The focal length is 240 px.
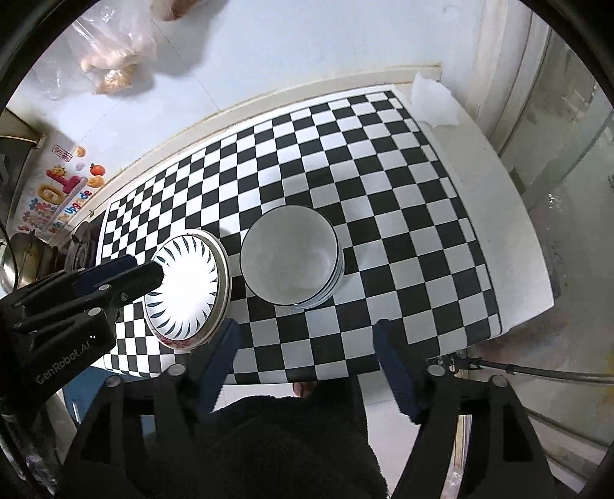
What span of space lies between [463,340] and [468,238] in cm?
14.9

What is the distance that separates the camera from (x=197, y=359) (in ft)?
0.28

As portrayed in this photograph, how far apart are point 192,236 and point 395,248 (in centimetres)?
31.9

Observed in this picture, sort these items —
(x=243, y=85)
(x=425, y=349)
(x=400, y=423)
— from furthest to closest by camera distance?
(x=400, y=423)
(x=243, y=85)
(x=425, y=349)

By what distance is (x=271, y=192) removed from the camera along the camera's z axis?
1.298 ft

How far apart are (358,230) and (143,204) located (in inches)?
20.89

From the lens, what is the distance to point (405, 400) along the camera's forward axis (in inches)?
2.84

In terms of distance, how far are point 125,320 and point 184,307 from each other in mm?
223

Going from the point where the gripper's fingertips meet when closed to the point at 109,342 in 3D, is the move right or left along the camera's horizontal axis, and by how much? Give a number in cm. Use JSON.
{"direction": "left", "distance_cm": 8.5}

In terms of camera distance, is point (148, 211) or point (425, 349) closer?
point (425, 349)

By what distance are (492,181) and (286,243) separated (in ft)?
1.23

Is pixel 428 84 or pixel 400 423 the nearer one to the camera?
pixel 428 84

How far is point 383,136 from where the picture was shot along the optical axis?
1.237ft

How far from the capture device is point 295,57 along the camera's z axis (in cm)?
34.9

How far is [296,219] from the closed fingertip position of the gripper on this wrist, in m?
0.16

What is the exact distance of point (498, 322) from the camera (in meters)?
0.25

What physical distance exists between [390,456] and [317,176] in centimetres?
126.0

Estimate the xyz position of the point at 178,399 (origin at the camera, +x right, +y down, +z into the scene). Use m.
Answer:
(-0.043, 0.047, 0.062)

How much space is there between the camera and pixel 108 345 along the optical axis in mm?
72

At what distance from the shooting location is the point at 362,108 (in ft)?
1.34

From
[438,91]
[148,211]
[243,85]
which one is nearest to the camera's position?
[438,91]

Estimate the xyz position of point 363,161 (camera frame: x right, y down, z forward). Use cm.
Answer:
(10.1, -17.0, 37.1)

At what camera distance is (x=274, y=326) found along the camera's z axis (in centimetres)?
33.2

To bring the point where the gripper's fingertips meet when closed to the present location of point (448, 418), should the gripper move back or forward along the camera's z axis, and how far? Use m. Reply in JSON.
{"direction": "back", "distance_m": 0.077}

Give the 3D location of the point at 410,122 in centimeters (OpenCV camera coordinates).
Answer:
(20.6, -27.2, 37.3)

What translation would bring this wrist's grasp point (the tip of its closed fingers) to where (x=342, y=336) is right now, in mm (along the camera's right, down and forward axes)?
(50, 64, 175)

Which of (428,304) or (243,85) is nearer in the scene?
(428,304)
